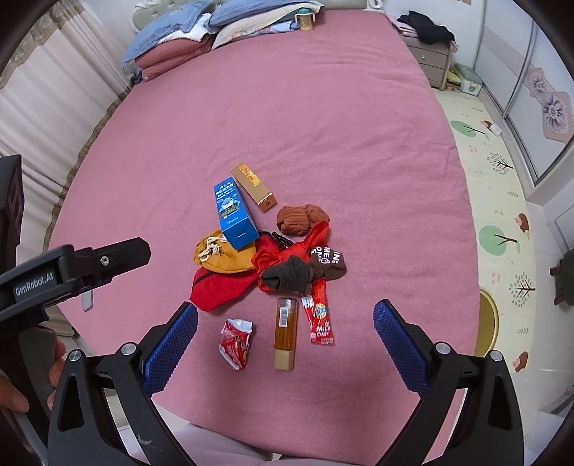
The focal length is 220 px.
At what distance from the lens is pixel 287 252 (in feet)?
1.177

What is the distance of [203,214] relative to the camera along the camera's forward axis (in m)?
0.472

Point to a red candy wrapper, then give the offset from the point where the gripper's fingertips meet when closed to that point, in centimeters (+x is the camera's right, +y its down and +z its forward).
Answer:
[320, 318], offset (5.2, 8.3, 18.9)

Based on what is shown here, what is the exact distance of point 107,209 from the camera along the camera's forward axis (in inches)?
24.02

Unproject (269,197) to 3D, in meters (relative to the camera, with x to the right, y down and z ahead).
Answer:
(-0.031, -0.081, 0.412)

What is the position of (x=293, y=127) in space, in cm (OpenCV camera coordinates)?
(2.0, -27.7, 49.4)

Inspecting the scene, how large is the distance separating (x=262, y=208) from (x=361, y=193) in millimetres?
193

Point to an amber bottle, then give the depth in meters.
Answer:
[285, 331], 0.323 meters

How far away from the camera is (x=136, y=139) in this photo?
0.724m

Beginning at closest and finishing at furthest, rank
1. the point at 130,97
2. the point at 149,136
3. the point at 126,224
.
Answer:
the point at 126,224 < the point at 149,136 < the point at 130,97

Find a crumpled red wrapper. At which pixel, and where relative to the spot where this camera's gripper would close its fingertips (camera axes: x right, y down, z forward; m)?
(235, 342), offset (-0.088, 0.139, 0.214)

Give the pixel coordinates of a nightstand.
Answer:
(430, 56)

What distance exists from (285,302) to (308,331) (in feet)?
0.205

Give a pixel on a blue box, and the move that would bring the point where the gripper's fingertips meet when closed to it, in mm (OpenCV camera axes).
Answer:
(235, 214), offset (-80, -77, 208)

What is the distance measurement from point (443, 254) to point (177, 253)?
545 millimetres

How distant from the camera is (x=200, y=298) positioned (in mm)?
372

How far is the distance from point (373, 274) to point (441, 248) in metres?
0.146

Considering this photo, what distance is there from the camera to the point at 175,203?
50.8 cm

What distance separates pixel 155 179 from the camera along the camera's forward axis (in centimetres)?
57.0

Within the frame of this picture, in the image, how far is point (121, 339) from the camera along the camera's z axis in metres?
0.421

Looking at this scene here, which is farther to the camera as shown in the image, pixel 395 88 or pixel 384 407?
pixel 395 88

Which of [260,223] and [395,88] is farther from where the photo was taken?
[395,88]
